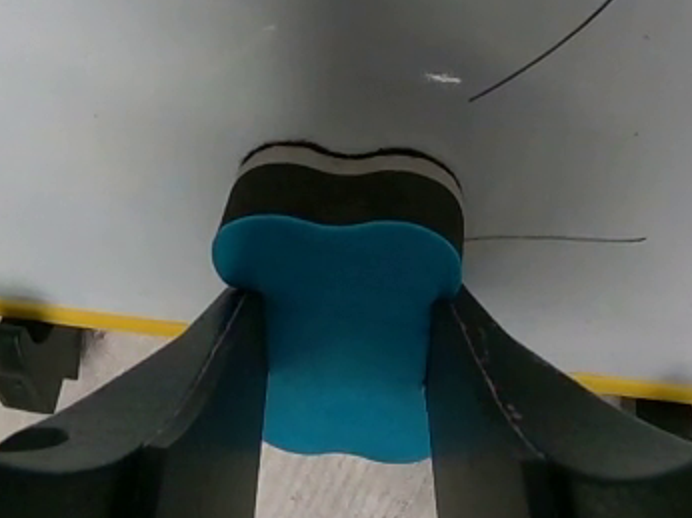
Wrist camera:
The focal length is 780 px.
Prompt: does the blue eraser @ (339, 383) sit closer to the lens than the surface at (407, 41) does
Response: no

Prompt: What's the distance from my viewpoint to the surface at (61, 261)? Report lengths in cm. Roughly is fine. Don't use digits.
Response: seventeen centimetres

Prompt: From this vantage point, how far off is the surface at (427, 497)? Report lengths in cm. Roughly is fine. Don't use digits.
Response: twenty-one centimetres

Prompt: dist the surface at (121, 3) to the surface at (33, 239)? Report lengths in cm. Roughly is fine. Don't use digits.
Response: seven centimetres

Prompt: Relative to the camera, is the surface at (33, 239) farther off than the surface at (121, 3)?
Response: yes

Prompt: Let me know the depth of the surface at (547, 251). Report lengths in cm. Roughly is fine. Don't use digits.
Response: fifteen centimetres

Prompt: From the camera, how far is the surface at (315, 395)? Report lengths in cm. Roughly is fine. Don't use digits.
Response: fifteen centimetres

